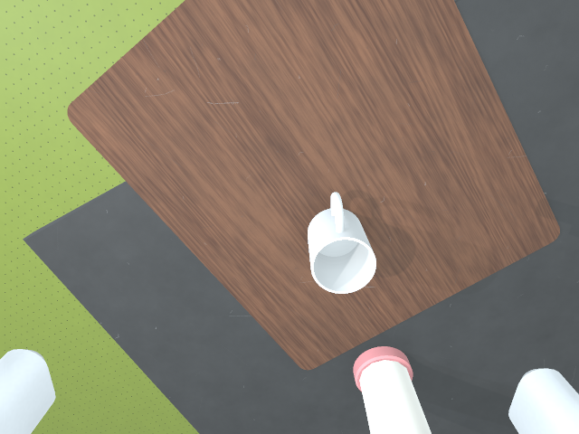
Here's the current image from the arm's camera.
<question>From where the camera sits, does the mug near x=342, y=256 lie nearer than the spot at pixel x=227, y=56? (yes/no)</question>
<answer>No</answer>
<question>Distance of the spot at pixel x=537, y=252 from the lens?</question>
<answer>I'd estimate 50.2cm.</answer>
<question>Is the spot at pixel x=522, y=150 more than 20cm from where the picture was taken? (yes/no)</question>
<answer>Yes</answer>
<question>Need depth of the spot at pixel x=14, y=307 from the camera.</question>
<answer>It's about 143.3cm away.</answer>
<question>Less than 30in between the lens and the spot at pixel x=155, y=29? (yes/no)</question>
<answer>Yes</answer>
